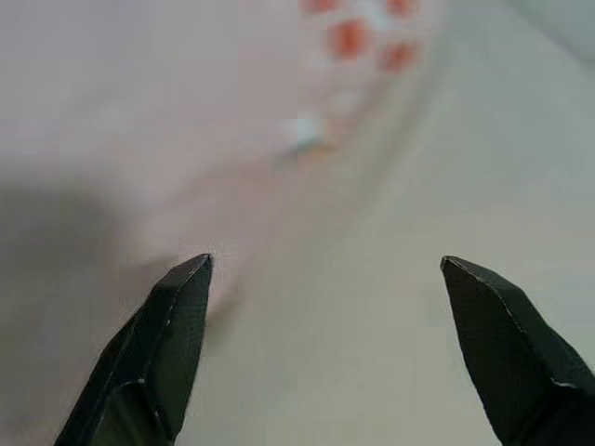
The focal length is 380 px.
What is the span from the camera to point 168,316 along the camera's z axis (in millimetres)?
78

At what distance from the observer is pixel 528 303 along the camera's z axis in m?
0.083

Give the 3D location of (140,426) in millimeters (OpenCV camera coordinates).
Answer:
(-29, 39, 69)

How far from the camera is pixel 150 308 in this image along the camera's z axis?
80mm

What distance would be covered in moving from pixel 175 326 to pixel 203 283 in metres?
0.023

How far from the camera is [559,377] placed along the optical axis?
65mm

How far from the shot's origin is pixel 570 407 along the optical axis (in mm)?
65

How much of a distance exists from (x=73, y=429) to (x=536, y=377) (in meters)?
0.080

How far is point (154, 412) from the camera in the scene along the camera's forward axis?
0.232 feet

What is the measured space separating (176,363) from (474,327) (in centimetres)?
7.1

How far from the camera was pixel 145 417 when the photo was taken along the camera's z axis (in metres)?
0.070

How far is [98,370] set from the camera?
6.8 cm

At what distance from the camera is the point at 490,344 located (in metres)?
0.085

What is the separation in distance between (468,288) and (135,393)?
0.080m

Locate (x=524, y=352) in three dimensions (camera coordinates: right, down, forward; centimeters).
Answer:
(4.4, 2.6, 7.3)

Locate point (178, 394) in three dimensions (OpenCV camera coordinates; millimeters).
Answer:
(-26, 38, 81)

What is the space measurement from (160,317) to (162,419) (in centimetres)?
1.9
